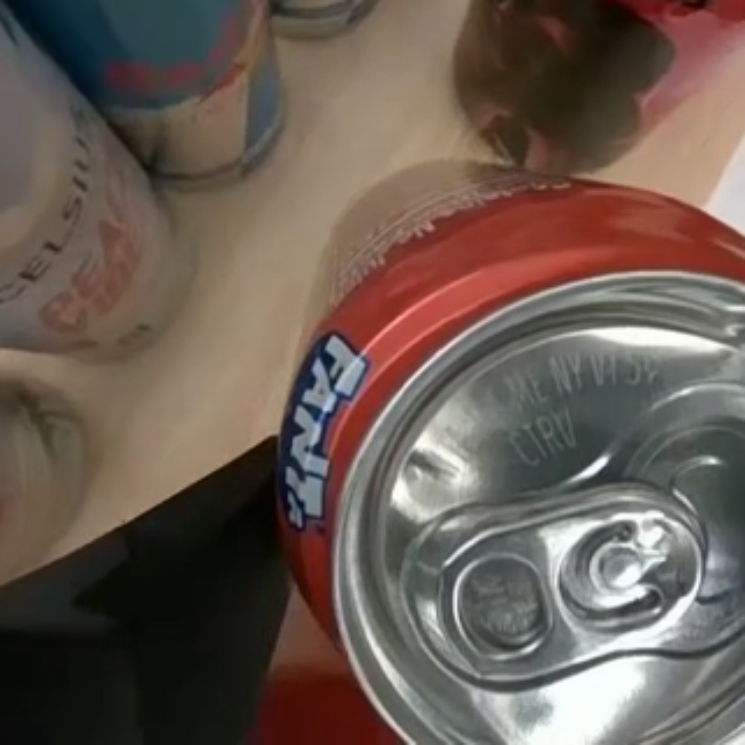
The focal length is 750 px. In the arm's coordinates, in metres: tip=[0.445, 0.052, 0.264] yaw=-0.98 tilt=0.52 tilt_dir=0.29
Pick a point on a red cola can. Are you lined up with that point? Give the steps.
Red cola can: pixel (576, 476)
Going straight down, the gripper lands at: (517, 465)
Gap right in the image ≈ -0.004 m
Gap up in the image ≈ 0.000 m
Image right, in the arm's axes = (cos(yaw), sin(yaw)) = (cos(-0.98), sin(-0.98)) = (0.557, -0.830)
Image up, in the arm's axes = (-sin(yaw), cos(yaw)) = (0.830, 0.557)
Move = gap right × image right + gap up × image up = -0.004 × (0.557, -0.830) + 0.000 × (0.830, 0.557) = (-0.002, 0.003) m
Goal = tip + move = (0.445, 0.052) + (-0.002, 0.003) = (0.443, 0.055) m
Length of the move = √((-0.002)² + 0.003²) = 0.004 m
Lined up (within 0.02 m)? 0.004 < 0.02, so yes
